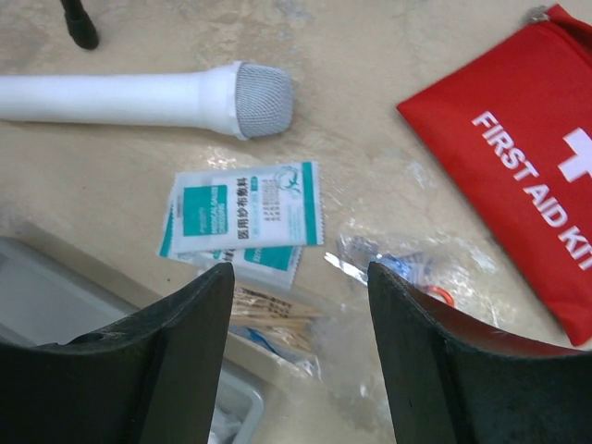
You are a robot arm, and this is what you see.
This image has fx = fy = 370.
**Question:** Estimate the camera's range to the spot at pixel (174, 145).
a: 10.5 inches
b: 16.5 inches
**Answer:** a

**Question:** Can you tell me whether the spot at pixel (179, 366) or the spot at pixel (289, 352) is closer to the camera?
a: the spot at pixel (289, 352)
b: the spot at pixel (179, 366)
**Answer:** b

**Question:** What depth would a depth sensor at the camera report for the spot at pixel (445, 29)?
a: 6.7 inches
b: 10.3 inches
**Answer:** b

